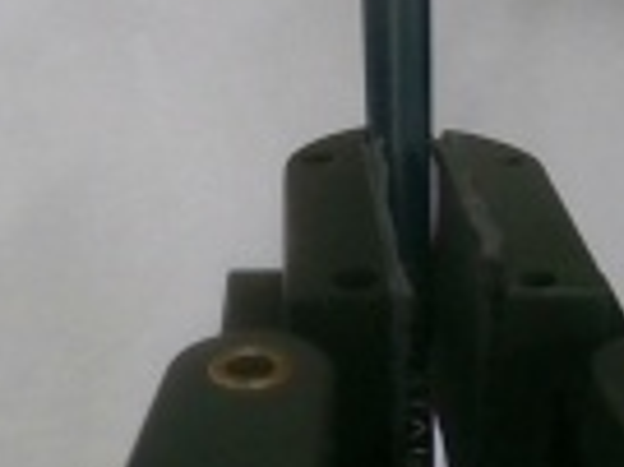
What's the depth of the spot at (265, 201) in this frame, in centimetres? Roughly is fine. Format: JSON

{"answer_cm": 23}

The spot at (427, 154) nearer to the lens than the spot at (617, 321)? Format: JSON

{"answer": false}

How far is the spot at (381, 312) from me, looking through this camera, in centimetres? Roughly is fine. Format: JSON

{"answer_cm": 9}

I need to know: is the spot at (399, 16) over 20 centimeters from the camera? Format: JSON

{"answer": false}

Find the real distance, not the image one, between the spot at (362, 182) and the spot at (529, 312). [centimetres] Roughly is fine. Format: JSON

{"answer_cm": 3}

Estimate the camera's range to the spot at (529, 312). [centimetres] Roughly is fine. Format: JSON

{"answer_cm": 9}

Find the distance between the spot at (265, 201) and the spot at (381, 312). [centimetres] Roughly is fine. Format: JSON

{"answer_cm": 15}

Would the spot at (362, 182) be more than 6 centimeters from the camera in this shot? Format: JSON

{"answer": true}

